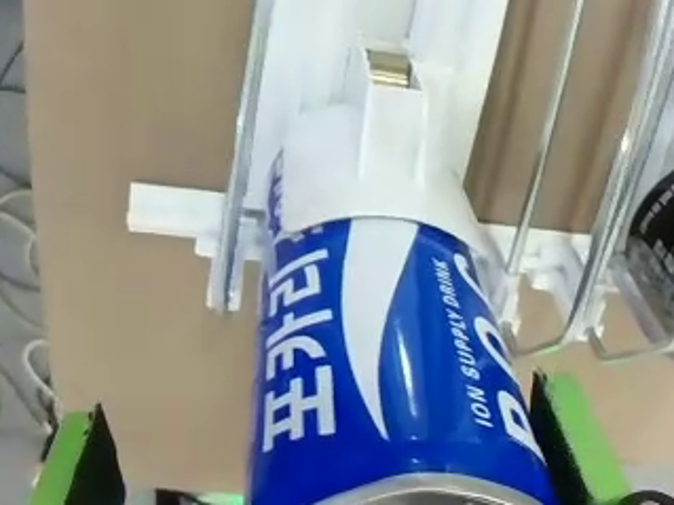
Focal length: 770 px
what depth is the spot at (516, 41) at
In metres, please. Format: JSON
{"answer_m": 0.22}
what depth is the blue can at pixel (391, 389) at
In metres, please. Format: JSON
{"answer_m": 0.12}
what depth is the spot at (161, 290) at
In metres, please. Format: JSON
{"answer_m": 0.26}
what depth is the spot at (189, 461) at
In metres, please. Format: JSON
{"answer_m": 0.30}
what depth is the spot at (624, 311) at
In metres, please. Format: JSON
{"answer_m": 0.27}
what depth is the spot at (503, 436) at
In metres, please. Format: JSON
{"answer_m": 0.11}
